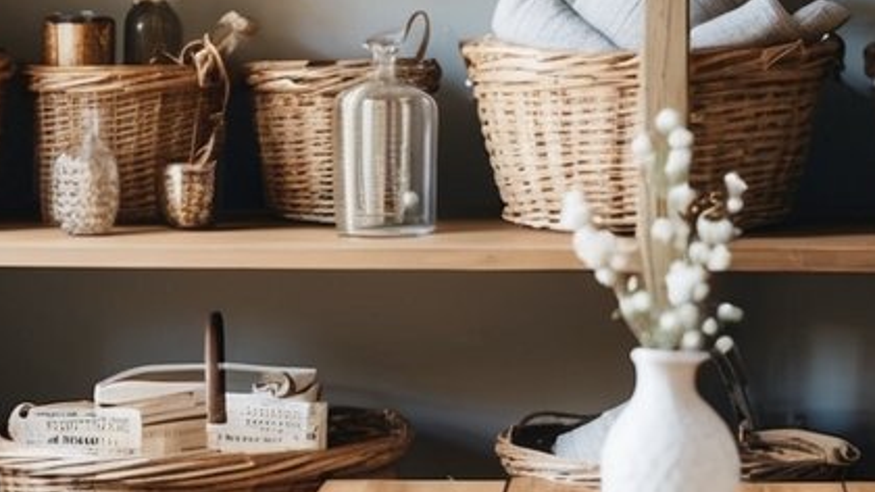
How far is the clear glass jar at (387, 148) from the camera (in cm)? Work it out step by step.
Edge pixels: (389, 39), (385, 237)
Actual size ≈ 30.0 cm
Apparent size = √((389 − 385)² + (237 − 39)²) = 198 px
Focal length ≈ 2370 px
Distance from the camera = focal length × actual size ÷ apparent size = 2370 × 30.0 ÷ 198 = 359.1 cm
